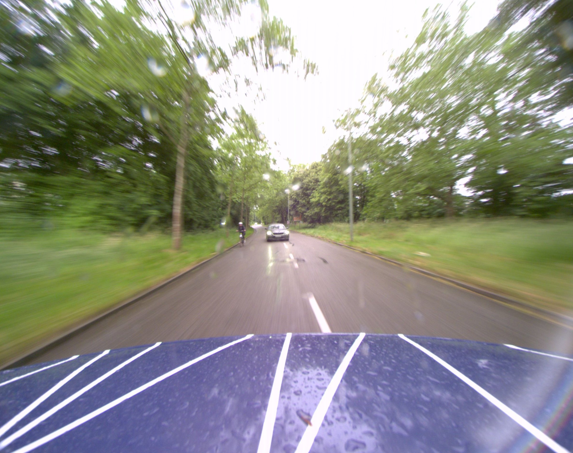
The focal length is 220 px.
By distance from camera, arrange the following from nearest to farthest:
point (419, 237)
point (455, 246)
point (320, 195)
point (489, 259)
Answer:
1. point (489, 259)
2. point (455, 246)
3. point (419, 237)
4. point (320, 195)

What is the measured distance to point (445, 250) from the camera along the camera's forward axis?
9.30m

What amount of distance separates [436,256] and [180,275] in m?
9.40

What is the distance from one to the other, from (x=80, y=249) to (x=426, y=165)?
19.9m

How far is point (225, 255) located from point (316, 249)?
210 inches

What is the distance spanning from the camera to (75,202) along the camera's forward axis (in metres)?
11.8

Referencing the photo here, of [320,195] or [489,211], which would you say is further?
[320,195]

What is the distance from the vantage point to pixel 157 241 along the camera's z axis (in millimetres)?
10463

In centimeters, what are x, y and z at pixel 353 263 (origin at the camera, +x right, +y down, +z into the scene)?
(267, 146, 864)

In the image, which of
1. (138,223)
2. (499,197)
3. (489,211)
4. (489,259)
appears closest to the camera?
(489,259)

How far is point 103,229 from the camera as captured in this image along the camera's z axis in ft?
35.6

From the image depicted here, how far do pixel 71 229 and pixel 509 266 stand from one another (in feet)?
52.9

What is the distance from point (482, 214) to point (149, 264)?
32.9 meters

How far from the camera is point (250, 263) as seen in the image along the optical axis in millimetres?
9215

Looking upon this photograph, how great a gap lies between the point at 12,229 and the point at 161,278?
571cm

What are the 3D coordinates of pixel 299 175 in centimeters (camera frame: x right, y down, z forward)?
(227, -888, 3810)

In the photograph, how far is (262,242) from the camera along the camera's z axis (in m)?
18.6

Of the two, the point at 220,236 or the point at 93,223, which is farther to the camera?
the point at 220,236

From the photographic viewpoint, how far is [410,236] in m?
12.4

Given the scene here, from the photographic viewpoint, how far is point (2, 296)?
181 inches

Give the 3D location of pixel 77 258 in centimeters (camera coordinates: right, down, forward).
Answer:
(-682, 105, 723)

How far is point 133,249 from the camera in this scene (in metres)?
9.70

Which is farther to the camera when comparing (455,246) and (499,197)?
(499,197)
